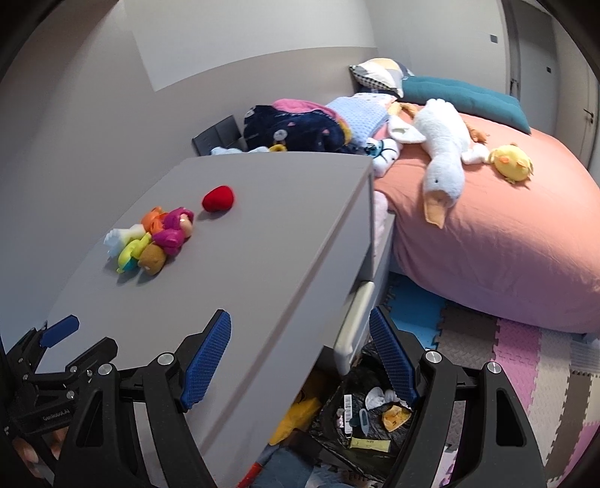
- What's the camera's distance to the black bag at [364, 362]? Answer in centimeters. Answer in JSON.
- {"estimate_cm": 64.4}
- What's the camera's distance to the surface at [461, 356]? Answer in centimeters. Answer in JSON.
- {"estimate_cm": 67.6}
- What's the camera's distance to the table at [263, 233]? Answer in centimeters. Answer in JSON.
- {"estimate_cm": 24.9}
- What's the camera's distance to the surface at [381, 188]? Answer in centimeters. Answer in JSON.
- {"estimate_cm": 69.3}
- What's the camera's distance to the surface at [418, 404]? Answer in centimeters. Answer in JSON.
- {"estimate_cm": 5.8}
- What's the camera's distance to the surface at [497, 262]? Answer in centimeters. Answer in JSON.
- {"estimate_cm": 55.3}
